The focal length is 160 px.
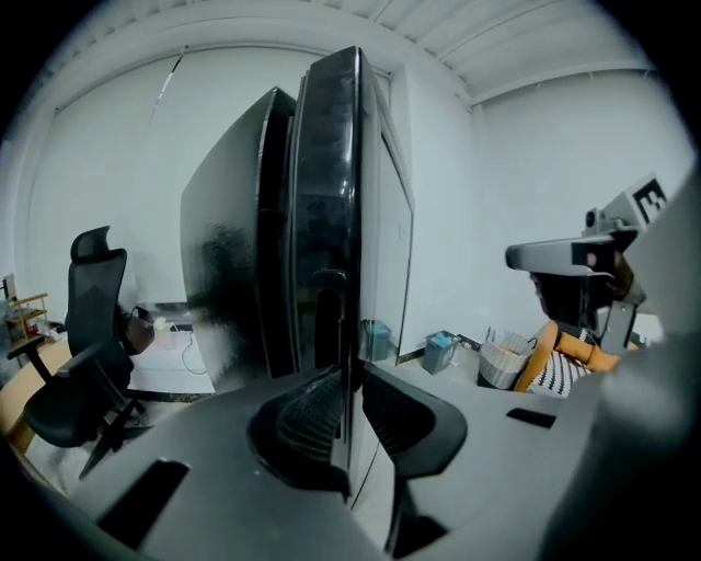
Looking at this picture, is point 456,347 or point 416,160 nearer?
point 416,160

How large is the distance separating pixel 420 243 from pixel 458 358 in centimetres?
110.9

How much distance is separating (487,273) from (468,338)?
71.9 centimetres

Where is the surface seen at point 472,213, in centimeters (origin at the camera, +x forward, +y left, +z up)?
(125.7, -113.5, 63.4)

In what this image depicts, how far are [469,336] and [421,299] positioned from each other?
3.115 ft

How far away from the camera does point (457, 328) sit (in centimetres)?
148.8

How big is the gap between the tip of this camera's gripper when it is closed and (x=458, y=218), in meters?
1.519

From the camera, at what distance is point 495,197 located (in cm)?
118.3

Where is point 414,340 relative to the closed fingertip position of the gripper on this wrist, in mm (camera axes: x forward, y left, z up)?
(1143, -519, -425)

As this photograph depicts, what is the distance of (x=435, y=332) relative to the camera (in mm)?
1341

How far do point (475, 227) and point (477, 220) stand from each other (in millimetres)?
68

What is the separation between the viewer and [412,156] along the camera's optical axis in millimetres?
910

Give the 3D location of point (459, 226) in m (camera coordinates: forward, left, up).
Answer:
(1.208, -0.925, 0.468)

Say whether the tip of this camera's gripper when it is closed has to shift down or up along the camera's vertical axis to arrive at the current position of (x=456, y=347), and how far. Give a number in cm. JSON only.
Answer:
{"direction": "down", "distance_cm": 47.5}

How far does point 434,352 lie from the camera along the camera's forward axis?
3.630 ft

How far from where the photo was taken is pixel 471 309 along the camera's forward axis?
1.530m

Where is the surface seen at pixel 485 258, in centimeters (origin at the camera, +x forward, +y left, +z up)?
(135.1, -133.8, 23.2)

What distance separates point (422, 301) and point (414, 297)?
97 millimetres

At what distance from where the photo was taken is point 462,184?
45.11 inches

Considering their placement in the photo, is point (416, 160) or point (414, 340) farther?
point (414, 340)

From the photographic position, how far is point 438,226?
3.643ft

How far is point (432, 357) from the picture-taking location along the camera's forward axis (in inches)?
44.14

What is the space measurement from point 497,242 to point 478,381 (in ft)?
4.079
